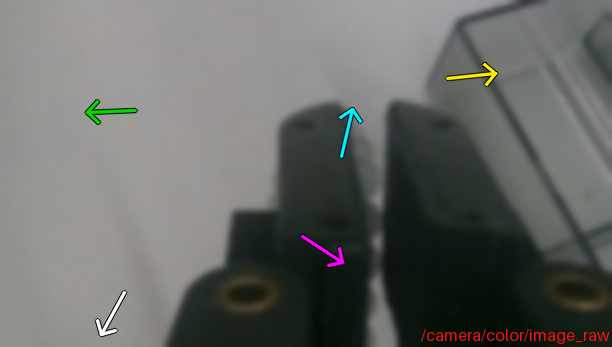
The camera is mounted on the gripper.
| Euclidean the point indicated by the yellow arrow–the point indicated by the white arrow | 14.1 centimeters |
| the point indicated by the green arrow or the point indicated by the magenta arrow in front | the point indicated by the magenta arrow |
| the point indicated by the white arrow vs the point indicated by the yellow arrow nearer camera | the point indicated by the white arrow |
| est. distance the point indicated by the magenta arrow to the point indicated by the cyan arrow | 17.1 centimeters |
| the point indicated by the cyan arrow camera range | 24.2 centimeters |
